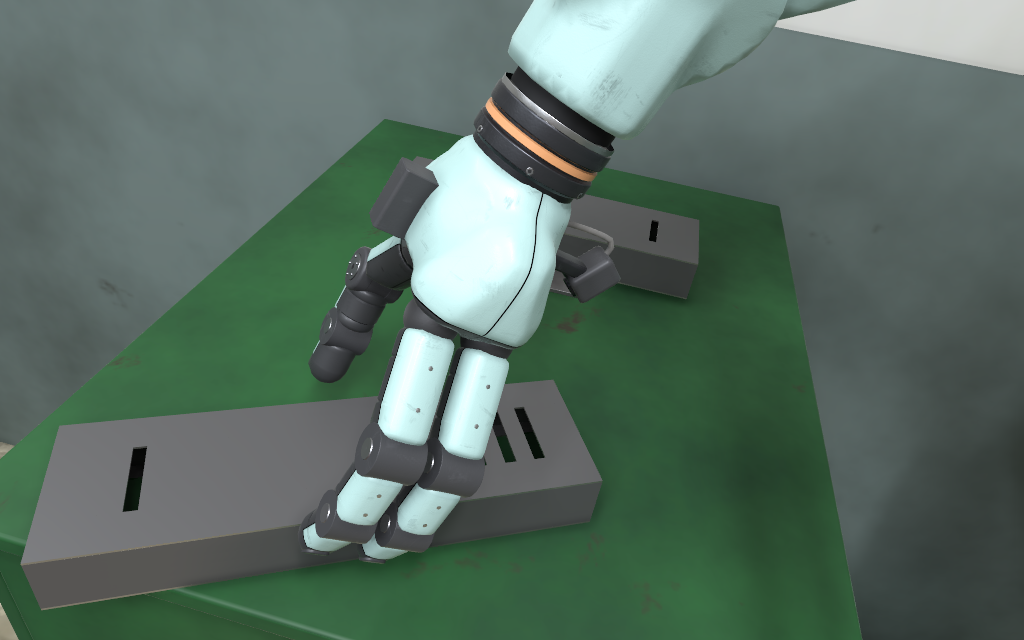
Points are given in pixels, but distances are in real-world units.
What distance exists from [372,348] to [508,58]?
49.1 cm

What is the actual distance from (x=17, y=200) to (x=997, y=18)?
1.410m

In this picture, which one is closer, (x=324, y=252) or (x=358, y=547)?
(x=358, y=547)

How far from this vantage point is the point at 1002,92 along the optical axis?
77.7cm

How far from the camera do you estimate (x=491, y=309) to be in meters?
0.296

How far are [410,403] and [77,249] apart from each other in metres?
1.168

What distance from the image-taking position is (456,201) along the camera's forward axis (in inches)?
11.89

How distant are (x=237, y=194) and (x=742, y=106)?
733 millimetres

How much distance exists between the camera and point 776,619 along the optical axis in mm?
399

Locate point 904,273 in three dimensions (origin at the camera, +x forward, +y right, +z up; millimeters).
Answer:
(915, 505, 60)

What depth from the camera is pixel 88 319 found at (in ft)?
4.300

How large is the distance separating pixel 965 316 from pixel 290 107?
0.944m

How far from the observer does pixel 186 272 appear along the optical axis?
3.910 feet

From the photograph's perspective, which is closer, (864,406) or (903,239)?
(903,239)

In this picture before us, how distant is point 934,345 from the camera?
3.156ft

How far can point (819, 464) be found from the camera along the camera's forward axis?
50.5 cm

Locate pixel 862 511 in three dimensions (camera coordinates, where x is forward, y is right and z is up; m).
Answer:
(1.152, 0.568, -0.310)

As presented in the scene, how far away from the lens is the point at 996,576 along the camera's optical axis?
1165 millimetres

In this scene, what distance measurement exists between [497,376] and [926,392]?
0.907 meters

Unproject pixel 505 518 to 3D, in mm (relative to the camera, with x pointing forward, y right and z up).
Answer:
(409, -4, -114)

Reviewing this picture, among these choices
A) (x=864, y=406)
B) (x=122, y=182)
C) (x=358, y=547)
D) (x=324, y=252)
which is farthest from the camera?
(x=122, y=182)

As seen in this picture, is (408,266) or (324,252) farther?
(324,252)

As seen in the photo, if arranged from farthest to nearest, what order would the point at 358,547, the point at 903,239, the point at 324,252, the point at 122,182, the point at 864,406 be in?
the point at 122,182
the point at 864,406
the point at 903,239
the point at 324,252
the point at 358,547
